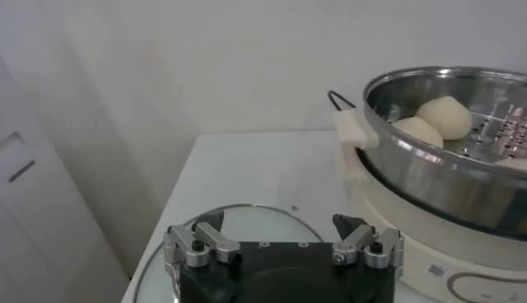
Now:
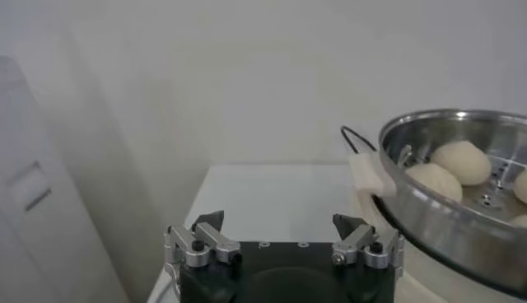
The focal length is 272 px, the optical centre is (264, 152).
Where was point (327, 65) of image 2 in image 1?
[313, 27]
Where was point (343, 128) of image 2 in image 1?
[331, 93]
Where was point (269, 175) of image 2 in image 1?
[257, 142]
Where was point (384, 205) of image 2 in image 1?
[367, 157]
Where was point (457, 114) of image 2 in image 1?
[440, 72]
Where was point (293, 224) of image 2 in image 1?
[281, 187]
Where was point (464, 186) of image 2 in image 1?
[445, 140]
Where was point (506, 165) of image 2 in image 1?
[486, 121]
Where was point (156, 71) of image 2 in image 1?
[136, 36]
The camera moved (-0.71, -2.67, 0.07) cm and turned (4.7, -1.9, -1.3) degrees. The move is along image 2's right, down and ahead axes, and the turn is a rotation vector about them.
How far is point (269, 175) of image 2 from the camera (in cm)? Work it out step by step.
Match in image 1: (257, 142)
Lens distortion: small
Corrected for the turn = (257, 142) rotated by (-4.7, 1.9, 1.3) degrees = (266, 164)
Parallax in y = 164 - 175 = -11 px
Pixels from centre = 164 - 152 = 12 px
Depth = (focal length * move down - pixels from centre * move ahead) / parallax = (272 * (-2.67) - 12 * 0.07) / (-11) = (-726.24 - 0.84) / (-11) = -727.08 / (-11) = 66.1 cm
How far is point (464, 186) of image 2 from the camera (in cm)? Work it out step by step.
Match in image 1: (445, 140)
Lens distortion: small
Corrected for the turn = (445, 140) rotated by (-4.7, 1.9, 1.3) degrees = (458, 167)
Parallax in y = 167 - 186 = -19 px
Pixels from centre = 167 - 152 = 15 px
Depth = (focal length * move down - pixels from centre * move ahead) / parallax = (272 * (-2.67) - 15 * 0.07) / (-19) = (-726.24 - 1.05) / (-19) = -727.29 / (-19) = 38.3 cm
